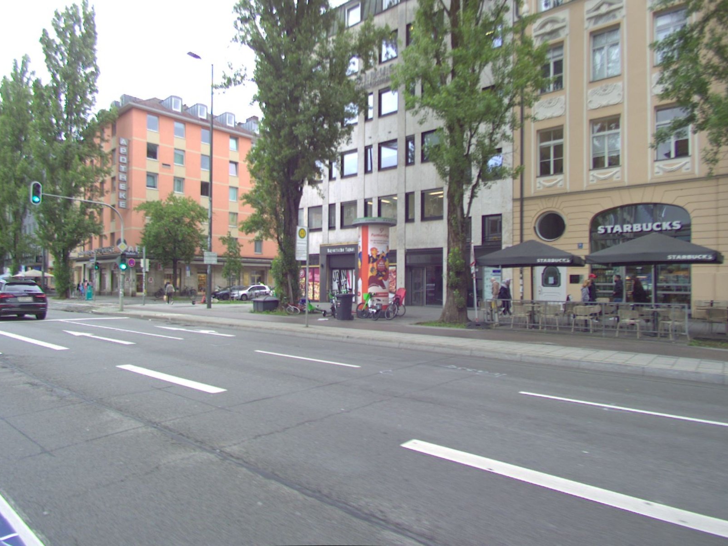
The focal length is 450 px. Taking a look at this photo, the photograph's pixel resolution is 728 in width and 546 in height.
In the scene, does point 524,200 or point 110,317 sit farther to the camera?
point 524,200

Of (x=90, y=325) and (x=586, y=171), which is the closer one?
(x=90, y=325)

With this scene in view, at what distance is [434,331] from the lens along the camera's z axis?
14.1m

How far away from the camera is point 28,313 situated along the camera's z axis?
54.9ft

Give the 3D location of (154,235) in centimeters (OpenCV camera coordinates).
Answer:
(-1727, -302, 3627)

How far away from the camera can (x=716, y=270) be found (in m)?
18.6

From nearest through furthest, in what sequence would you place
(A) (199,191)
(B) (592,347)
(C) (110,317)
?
(B) (592,347)
(C) (110,317)
(A) (199,191)

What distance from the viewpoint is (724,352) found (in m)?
10.3

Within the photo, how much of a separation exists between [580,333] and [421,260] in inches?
638

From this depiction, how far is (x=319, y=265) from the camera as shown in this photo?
3126 centimetres

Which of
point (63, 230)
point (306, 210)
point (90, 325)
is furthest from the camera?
point (63, 230)

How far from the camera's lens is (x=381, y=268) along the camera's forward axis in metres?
19.4

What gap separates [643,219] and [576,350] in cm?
1475

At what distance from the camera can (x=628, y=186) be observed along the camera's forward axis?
2040 centimetres

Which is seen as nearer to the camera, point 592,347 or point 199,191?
point 592,347

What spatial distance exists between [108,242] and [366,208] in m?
32.3

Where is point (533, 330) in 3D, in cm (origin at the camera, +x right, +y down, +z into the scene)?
(521, 173, 1447)

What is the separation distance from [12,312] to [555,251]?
764 inches

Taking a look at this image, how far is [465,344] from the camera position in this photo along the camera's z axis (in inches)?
429

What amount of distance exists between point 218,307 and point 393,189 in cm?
1297

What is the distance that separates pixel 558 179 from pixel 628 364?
50.7 feet

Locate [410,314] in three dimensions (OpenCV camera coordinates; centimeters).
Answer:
(221, 191, 2196)

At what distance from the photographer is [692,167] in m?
19.1
